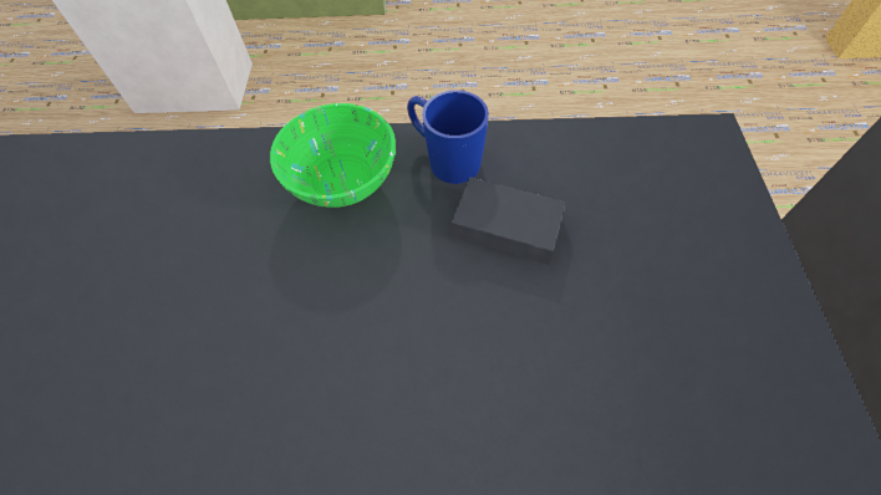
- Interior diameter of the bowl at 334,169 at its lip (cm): 12.9
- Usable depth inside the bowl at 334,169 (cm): 6.3
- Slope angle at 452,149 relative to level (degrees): 87
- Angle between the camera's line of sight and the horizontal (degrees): 60
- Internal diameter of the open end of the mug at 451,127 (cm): 6.5
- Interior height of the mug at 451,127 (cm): 8.1
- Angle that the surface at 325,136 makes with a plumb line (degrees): 34
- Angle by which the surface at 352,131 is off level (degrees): 58
